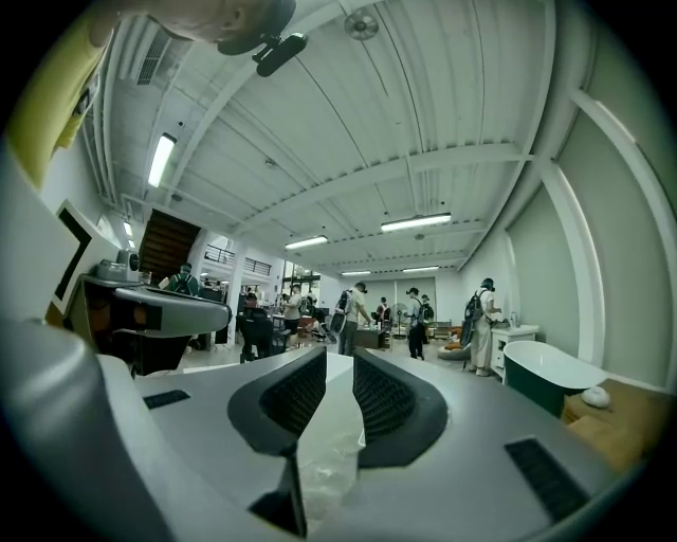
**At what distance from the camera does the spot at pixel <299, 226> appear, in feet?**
11.6 feet

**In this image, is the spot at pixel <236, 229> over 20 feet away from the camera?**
No

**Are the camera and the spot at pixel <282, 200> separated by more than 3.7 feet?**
Yes

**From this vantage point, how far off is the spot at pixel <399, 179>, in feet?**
6.7 feet

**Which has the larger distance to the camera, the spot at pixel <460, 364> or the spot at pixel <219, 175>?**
The spot at pixel <460, 364>

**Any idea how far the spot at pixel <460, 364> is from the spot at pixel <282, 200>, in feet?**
15.2 feet

